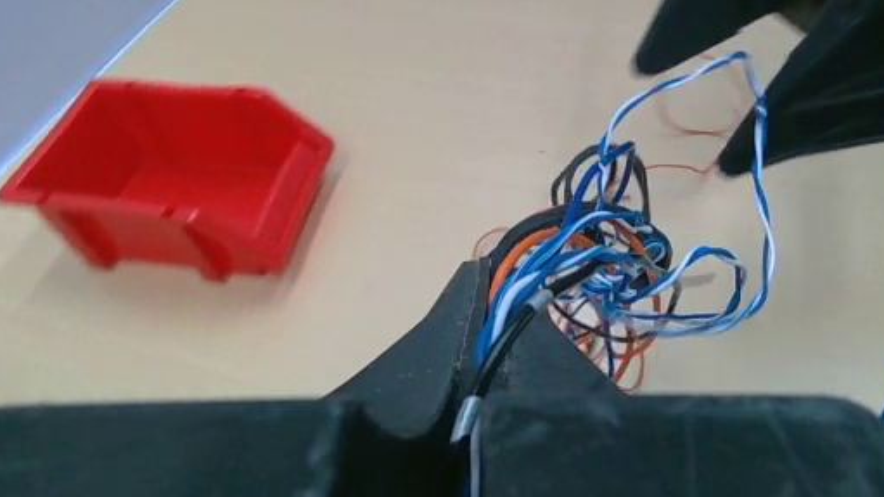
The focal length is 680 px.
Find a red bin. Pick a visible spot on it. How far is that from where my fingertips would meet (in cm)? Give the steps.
Where the fingertips would meet: pixel (497, 276), depth ≈ 14.9 cm
Red bin: pixel (198, 175), depth ≈ 53.8 cm
Ahead = object depth − fingertip depth = 53.8 − 14.9 = 38.9 cm
Right of the fingertips ≈ -25.4 cm
Down from the fingertips ≈ -3.7 cm
Straight-line distance = √(ahead² + right² + down²) = √(38.9² + (-25.4)² + (-3.7)²) = 46.6 cm
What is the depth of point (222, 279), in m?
0.469
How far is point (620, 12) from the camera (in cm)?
64.9
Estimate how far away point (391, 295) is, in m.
0.460
